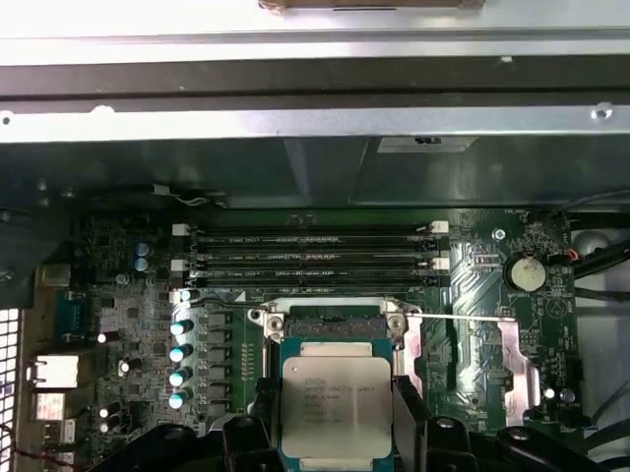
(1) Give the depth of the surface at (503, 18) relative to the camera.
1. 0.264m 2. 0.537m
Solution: 1
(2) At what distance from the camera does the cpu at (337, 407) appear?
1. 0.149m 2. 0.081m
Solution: 1
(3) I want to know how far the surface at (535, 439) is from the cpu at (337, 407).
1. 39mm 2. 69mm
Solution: 2
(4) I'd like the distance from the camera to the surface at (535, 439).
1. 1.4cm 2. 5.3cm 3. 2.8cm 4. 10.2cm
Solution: 4
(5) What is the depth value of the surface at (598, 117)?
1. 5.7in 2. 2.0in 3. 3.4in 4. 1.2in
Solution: 3
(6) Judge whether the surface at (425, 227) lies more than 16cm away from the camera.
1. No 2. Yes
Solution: 2
